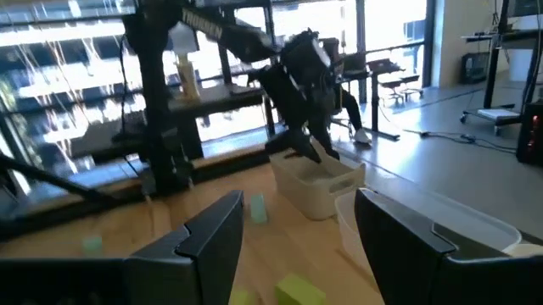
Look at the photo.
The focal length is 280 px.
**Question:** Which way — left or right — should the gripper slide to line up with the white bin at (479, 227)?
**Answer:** right

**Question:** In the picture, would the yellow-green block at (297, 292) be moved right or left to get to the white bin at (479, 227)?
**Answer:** right

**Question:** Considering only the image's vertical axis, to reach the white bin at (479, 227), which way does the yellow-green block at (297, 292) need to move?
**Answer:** up

